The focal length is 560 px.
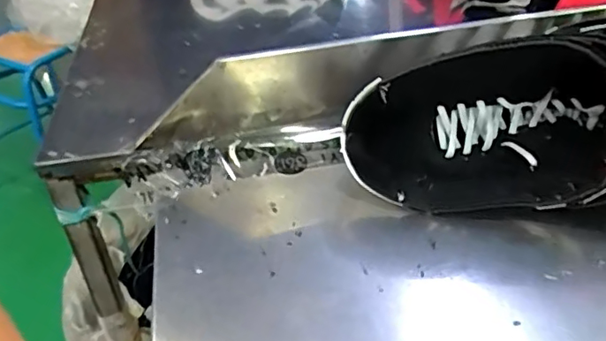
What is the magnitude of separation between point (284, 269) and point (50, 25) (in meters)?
1.561

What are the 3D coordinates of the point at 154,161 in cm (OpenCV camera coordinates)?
(-15.9, -1.0, 59.8)

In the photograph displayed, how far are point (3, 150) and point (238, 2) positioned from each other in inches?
50.84

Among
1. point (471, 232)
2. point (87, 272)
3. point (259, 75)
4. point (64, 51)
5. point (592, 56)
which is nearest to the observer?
point (592, 56)

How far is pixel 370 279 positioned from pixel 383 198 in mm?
95

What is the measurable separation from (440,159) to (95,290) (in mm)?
463

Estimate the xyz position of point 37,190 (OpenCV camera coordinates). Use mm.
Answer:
(-1022, 76, 2155)

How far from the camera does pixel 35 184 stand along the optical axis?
6.982 feet

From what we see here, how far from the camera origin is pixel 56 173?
0.599m

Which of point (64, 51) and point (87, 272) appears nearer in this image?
point (87, 272)

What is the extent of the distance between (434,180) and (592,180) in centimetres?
13.1

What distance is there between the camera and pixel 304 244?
48.3 cm

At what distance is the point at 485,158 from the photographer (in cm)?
52.0

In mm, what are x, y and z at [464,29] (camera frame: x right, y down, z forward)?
(165, -144, 570)

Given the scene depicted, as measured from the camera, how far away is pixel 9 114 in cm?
205.9

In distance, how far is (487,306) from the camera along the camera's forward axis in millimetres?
419

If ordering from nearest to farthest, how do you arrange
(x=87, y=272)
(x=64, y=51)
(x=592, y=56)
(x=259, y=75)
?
(x=592, y=56)
(x=259, y=75)
(x=87, y=272)
(x=64, y=51)

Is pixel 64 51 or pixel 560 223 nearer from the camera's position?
pixel 560 223

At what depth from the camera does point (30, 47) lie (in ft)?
5.852

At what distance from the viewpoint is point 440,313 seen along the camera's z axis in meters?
0.420

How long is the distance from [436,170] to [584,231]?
5.35 inches

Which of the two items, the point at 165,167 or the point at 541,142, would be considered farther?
the point at 165,167

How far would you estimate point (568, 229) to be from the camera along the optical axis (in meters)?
0.486
